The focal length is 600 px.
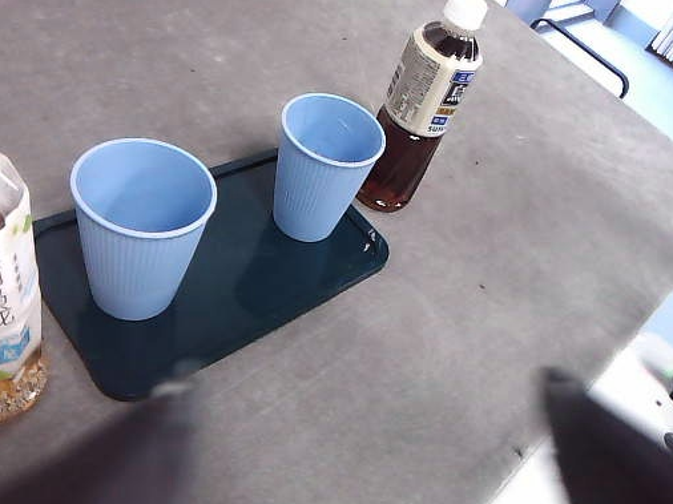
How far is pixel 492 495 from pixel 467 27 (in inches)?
14.17

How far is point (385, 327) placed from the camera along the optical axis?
0.51 m

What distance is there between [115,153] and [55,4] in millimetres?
355

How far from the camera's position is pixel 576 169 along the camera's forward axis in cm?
75.1

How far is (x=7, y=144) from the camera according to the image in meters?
0.51

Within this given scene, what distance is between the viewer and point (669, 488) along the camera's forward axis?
76mm

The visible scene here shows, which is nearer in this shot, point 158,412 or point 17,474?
point 158,412

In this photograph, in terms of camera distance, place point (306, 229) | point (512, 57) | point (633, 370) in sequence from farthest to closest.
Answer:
point (512, 57) → point (633, 370) → point (306, 229)

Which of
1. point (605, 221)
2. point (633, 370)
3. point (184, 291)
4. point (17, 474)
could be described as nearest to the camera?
point (17, 474)

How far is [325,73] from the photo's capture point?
28.32 inches

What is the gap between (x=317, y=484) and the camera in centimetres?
40.7

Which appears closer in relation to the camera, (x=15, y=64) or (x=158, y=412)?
(x=158, y=412)

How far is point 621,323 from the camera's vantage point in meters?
0.59

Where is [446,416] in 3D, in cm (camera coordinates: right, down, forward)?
(8.5, 12.8, 46.8)

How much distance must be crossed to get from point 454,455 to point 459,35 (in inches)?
12.93

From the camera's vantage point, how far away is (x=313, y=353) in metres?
0.47

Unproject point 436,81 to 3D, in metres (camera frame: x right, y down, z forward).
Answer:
(0.082, -0.140, 0.490)

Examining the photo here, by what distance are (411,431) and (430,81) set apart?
27.8 cm

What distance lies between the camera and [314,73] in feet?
2.34

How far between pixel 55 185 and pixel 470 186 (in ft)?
1.34

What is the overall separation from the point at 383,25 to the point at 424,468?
2.030ft

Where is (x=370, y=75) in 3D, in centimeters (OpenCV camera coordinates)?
(4.2, -22.0, 74.7)
